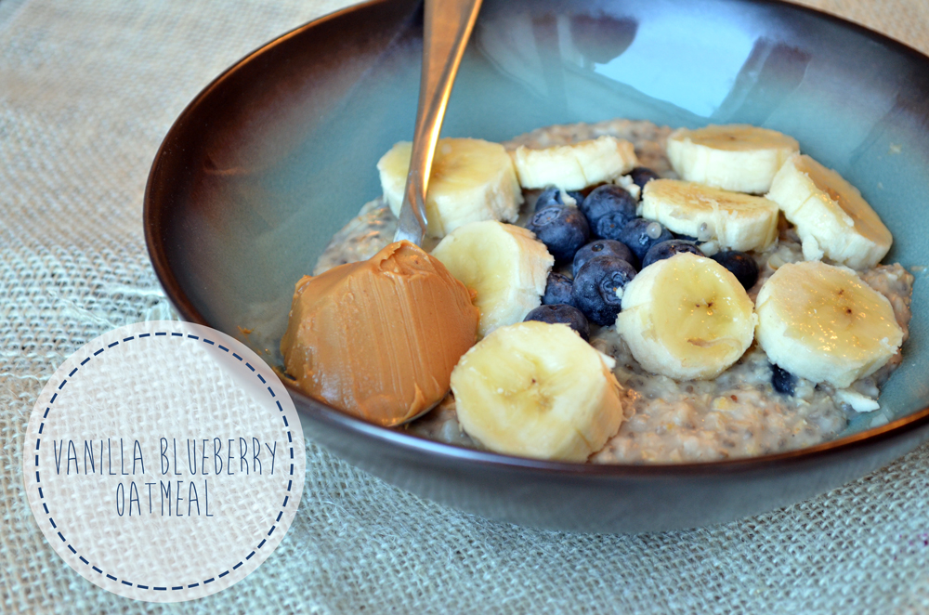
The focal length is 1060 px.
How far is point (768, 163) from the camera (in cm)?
26.8
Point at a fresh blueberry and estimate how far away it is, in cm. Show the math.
Pixel: (601, 288)
Opposite edges: (588, 319), (614, 256)
Size in the image = √((614 − 588)² + (319 − 256)²) = 68 px
Physical size ≈ 1.5 cm
Distance = focal length × physical size / size in the image = 1060 × 1.5 / 68 = 23.4 cm
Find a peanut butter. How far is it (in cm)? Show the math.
Pixel: (379, 334)
Opposite edges: (286, 368), (470, 301)
Size in the image = √((470 − 286)² + (368 − 301)²) = 196 px
Physical size ≈ 4.1 cm
Distance = focal length × physical size / size in the image = 1060 × 4.1 / 196 = 22.2 cm
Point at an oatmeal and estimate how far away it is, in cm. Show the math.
Pixel: (662, 399)
Opposite edges: (346, 227), (871, 408)
Size in the image = √((871 − 346)² + (408 − 227)²) = 555 px
Physical size ≈ 11.7 cm
Distance = focal length × physical size / size in the image = 1060 × 11.7 / 555 = 22.3 cm
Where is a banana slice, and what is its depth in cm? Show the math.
Pixel: (537, 393)
Opposite edges: (451, 374), (621, 412)
Size in the image = √((621 − 451)² + (412 − 374)²) = 174 px
Physical size ≈ 3.4 cm
Distance = focal length × physical size / size in the image = 1060 × 3.4 / 174 = 20.7 cm
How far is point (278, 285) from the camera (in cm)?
25.6
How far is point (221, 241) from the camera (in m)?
0.244
